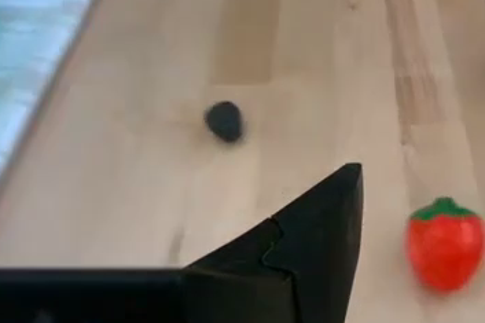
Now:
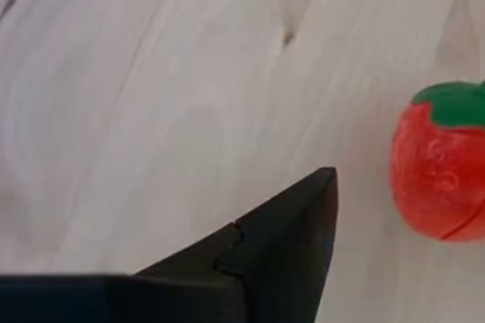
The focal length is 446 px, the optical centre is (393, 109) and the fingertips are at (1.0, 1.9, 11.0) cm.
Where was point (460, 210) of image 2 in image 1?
[452, 258]
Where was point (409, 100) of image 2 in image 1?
[403, 226]
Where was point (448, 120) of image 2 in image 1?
[428, 219]
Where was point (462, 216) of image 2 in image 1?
[454, 261]
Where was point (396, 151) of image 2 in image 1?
[410, 249]
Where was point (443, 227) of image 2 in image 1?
[448, 273]
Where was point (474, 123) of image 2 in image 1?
[440, 213]
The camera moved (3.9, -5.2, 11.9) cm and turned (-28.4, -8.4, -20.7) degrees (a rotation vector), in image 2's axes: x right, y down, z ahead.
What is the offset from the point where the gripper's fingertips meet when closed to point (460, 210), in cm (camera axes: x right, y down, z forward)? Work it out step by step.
Match in image 1: (452, 258)
Lens distortion: small
Corrected for the turn = (452, 258) rotated by (28.4, 8.4, 20.7) degrees = (499, 59)
Disparity in y = 59 - 210 = -151 px
Pixels from centre = 59 - 109 = -50 px
Depth = (focal length · move down - pixels from centre · move ahead) / disparity = (446 · (-5.2) - (-50) · 11.9) / (-151) = (-2319.2 - (-595)) / (-151) = -1724.2 / (-151) = 11.4 cm
Right of the camera = (x - centre x) · depth / focal length = (460 - 393) · 11.4 / 446 = 1.7 cm
Down from the camera = (y - centre y) · depth / focal length = (210 - 109) · 11.4 / 446 = 2.6 cm
Offset = (right, down, depth) - fingertips = (1.7, 2.6, 11.4) - (1.0, 1.9, 11.0) = (0.7, 0.7, 0.4) cm
If I closed now, would that point be between the fingertips? yes
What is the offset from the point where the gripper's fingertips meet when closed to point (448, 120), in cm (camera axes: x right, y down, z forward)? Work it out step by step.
Match in image 1: (428, 219)
Lens distortion: small
Corrected for the turn = (428, 219) rotated by (28.4, 8.4, 20.7) degrees = (493, 16)
Disparity in y = 16 - 120 = -104 px
Pixels from centre = 16 - 109 = -93 px
Depth = (focal length · move down - pixels from centre · move ahead) / disparity = (446 · (-5.2) - (-93) · 11.9) / (-104) = (-2319.2 - (-1106.7)) / (-104) = -1212.5 / (-104) = 11.7 cm
Right of the camera = (x - centre x) · depth / focal length = (448 - 393) · 11.7 / 446 = 1.4 cm
Down from the camera = (y - centre y) · depth / focal length = (120 - 109) · 11.7 / 446 = 0.3 cm
Offset = (right, down, depth) - fingertips = (1.4, 0.3, 11.7) - (1.0, 1.9, 11.0) = (0.4, -1.6, 0.7) cm
If I closed now, would that point be between the fingertips? maybe
